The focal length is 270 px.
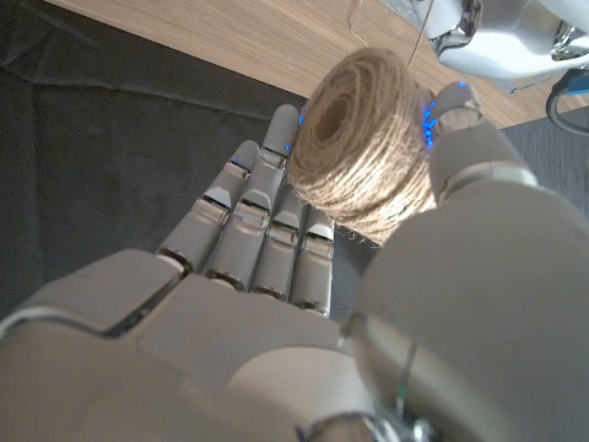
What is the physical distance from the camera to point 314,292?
0.111 metres

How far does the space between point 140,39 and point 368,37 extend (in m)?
0.366

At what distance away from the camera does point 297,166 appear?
0.402 feet

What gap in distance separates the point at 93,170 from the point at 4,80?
14.2 centimetres

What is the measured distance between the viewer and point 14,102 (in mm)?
361

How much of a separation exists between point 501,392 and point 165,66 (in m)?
0.551

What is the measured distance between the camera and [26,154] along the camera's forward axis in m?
0.365

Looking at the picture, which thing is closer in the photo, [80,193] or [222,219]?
[222,219]

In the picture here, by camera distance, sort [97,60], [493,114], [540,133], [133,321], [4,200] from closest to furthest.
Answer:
1. [133,321]
2. [4,200]
3. [97,60]
4. [493,114]
5. [540,133]

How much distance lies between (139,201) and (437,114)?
449 mm

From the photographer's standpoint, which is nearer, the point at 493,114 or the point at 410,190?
the point at 410,190

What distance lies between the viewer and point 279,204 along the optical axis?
126 mm

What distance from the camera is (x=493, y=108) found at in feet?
2.232

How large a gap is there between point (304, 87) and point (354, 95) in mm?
526

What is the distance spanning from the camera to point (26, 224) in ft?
1.188

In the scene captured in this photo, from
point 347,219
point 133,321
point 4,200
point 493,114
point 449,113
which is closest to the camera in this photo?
point 133,321

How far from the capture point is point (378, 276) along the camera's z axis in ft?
0.194

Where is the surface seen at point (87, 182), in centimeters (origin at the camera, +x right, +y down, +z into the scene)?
(-31.0, -5.3, 39.8)

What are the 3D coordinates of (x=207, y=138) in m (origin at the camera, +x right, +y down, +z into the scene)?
(-0.156, -0.137, 0.489)

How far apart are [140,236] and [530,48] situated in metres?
0.490

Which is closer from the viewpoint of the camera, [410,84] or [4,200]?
[410,84]

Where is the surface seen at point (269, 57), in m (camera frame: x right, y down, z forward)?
(-0.045, -0.266, 0.489)

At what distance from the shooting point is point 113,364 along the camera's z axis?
0.050 meters
